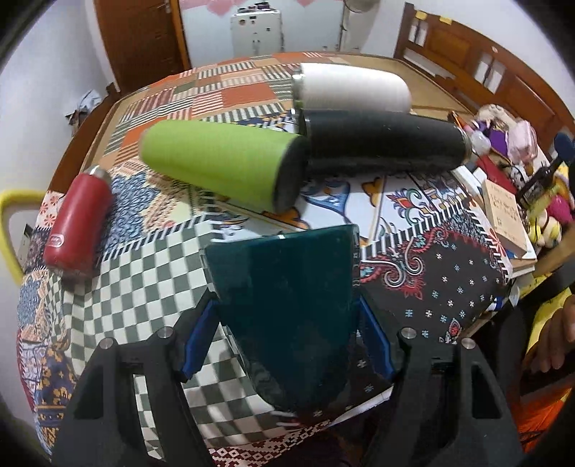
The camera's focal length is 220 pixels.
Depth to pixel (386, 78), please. approx. 7.2 in
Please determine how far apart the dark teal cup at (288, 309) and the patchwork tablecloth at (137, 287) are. approx. 5.8 in
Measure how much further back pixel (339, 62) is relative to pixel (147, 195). approx. 27.1 in
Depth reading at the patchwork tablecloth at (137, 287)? approx. 6.0 in
